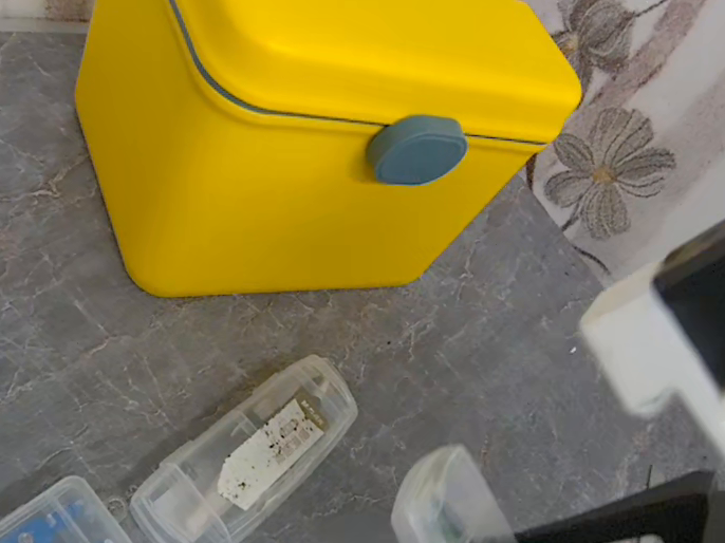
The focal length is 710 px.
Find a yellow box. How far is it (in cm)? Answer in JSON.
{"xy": [323, 83], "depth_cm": 26.9}
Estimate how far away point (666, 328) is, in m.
0.156
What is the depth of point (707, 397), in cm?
15.5
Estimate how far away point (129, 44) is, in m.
0.324
